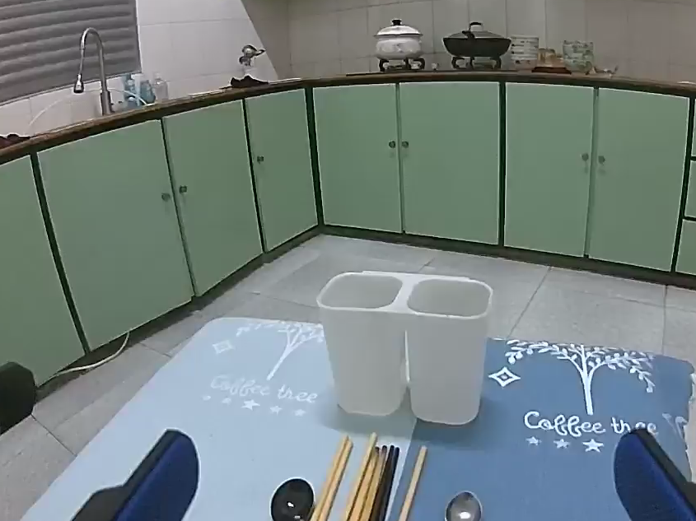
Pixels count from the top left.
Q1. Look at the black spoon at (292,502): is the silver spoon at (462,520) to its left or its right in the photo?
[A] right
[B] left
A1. A

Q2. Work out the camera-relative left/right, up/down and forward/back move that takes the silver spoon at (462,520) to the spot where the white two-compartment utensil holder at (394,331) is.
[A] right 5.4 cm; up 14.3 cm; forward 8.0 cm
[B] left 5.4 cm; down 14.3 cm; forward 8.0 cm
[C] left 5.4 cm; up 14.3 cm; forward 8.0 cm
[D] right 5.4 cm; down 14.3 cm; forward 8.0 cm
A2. C

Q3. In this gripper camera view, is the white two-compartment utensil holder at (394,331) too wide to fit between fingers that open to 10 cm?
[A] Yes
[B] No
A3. A

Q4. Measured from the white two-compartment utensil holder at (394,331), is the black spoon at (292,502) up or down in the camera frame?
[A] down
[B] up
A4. A

